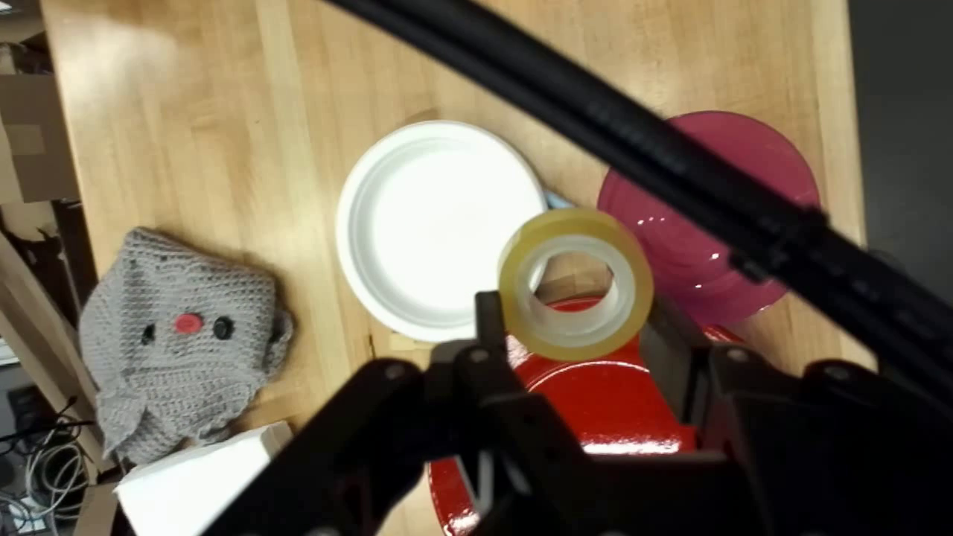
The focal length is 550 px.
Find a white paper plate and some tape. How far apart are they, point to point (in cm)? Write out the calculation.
White paper plate: pixel (441, 194), depth ≈ 39.3 cm
Tape: pixel (563, 336), depth ≈ 18.1 cm
Gap across the image ≈ 9.3 cm
Depth gap = 39.3 − 18.1 = 21.2 cm
Straight-line distance = √(gap across the image² + depth gap²) = √(9.3² + 21.2²) = 23.2 cm
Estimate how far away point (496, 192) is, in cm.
38.0
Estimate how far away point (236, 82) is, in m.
0.44
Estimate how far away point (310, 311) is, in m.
0.45
